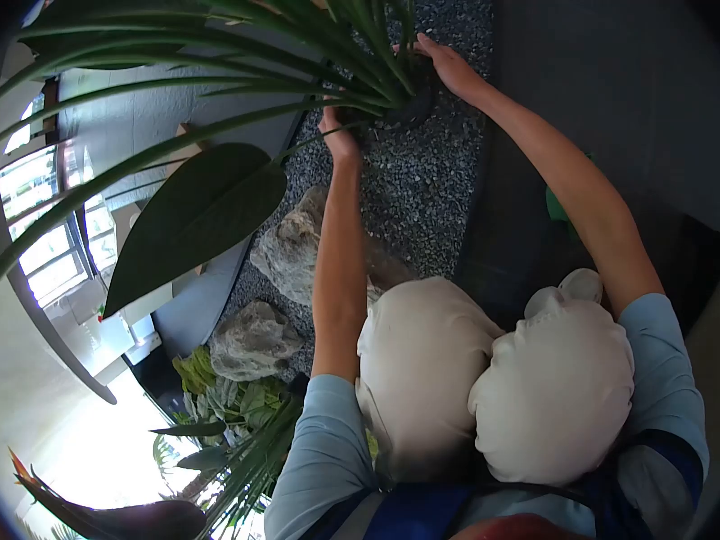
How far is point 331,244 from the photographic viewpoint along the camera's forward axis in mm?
384

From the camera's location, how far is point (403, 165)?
17.96 inches

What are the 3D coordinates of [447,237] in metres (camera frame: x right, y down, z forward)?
(0.160, -0.060, 0.488)

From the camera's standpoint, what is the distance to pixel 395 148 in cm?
44.0

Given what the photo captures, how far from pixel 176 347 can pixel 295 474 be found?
182.1 cm

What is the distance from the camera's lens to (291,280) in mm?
544

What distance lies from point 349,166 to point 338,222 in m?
0.10

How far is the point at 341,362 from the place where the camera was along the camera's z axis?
301 mm

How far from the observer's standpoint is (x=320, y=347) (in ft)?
1.06

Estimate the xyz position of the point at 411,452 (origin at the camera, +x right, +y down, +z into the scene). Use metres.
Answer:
(0.050, 0.177, 0.223)

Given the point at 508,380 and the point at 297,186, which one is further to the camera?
the point at 297,186

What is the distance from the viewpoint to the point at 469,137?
1.294 ft

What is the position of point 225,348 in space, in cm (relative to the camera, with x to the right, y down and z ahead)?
(-40.4, 23.4, 73.3)

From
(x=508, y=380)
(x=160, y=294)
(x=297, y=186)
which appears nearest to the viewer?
(x=508, y=380)

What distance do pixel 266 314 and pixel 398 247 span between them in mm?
388

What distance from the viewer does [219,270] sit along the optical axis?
2.942ft

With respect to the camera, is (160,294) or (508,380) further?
(160,294)

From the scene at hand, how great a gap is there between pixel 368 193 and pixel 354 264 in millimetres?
186

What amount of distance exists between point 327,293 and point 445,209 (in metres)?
0.27

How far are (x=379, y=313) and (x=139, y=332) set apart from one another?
1982mm

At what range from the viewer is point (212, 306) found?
38.84 inches

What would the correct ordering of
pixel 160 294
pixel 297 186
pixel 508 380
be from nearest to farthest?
pixel 508 380
pixel 297 186
pixel 160 294
